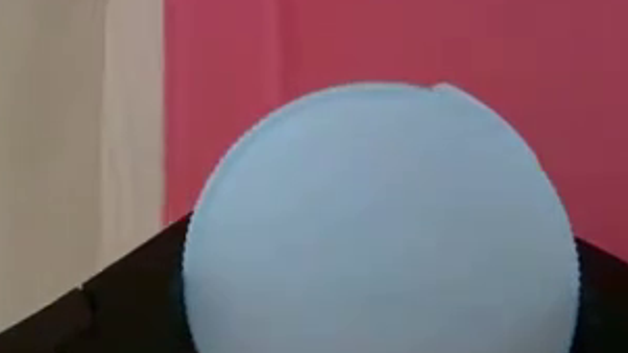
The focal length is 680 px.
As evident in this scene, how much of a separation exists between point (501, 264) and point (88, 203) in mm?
143

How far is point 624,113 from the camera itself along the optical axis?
176 millimetres

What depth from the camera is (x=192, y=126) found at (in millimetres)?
190

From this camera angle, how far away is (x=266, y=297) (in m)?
0.081

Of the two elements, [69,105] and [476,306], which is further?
[69,105]

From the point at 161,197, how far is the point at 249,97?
3.8 cm

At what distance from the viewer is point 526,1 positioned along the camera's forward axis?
18.1 centimetres

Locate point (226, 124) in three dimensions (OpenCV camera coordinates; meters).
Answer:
(-0.025, -0.015, 0.189)

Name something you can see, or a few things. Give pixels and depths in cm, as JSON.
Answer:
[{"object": "pill bottle", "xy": [378, 274], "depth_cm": 8.1}, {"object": "white cap", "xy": [226, 257], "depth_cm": 8.1}]

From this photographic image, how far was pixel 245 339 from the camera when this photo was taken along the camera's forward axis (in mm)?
81

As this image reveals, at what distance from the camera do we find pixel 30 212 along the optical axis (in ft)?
0.639

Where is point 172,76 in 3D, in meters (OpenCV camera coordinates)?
(-0.041, -0.029, 0.192)

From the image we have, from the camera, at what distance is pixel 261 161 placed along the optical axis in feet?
0.269

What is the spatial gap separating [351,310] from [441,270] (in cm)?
1.1

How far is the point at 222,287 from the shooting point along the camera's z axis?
8.1 centimetres

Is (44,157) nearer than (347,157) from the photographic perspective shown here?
No

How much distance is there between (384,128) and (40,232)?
0.475 feet
